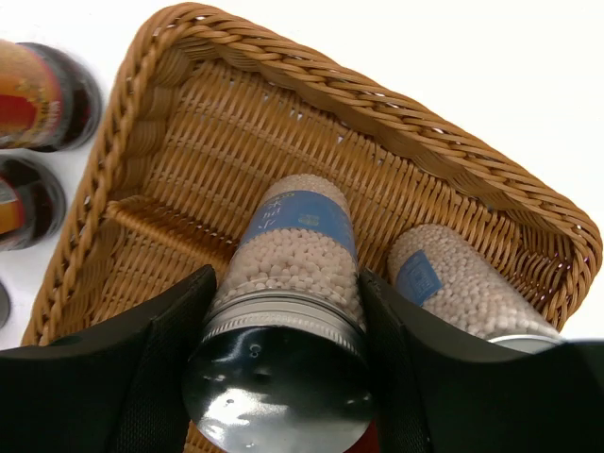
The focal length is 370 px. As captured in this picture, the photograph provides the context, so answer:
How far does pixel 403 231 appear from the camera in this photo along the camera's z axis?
266mm

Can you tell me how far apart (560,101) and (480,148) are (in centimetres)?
10.1

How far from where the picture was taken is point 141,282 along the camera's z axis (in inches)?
10.90

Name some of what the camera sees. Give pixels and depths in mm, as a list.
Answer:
- silver-capped white bottle (301,235): 139 mm

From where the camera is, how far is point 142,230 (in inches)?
8.29

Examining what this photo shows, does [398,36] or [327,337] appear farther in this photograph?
[398,36]

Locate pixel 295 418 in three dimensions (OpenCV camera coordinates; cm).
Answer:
(-0.2, 4.9, 9.7)

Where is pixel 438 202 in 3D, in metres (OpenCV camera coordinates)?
(0.096, -0.021, 0.259)

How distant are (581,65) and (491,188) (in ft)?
0.381

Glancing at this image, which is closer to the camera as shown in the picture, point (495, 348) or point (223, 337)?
point (495, 348)

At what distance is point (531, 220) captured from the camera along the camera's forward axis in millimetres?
232

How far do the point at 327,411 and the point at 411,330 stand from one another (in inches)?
1.35

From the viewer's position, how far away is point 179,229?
23.0 centimetres

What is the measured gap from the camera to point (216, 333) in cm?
9.5

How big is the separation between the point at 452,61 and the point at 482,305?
0.550 ft

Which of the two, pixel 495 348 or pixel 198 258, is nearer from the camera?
pixel 495 348

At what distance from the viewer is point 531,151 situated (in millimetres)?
257

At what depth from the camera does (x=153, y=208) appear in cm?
24.0
